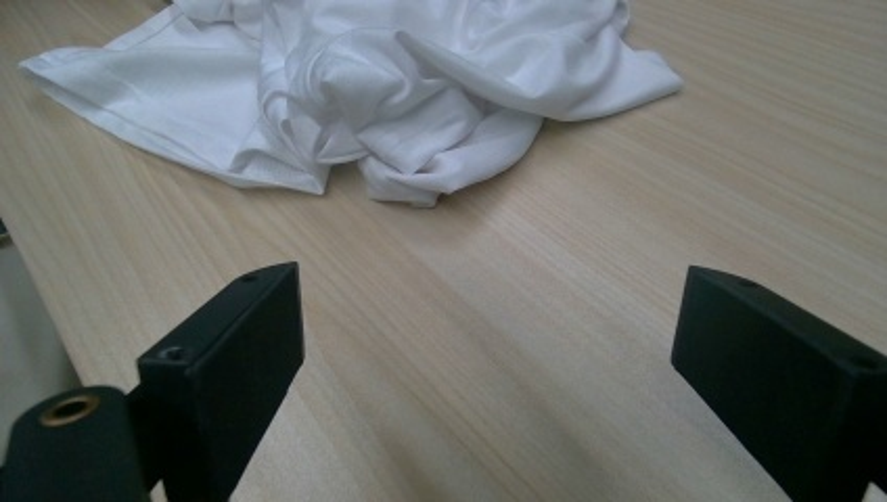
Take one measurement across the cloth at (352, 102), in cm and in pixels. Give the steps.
Real span ≈ 27.6 cm
Endpoints: (59, 102), (647, 102)
Span in the image = 647 − 59 = 588 px
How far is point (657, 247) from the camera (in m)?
0.159
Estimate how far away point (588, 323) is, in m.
0.145
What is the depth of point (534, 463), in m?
0.124
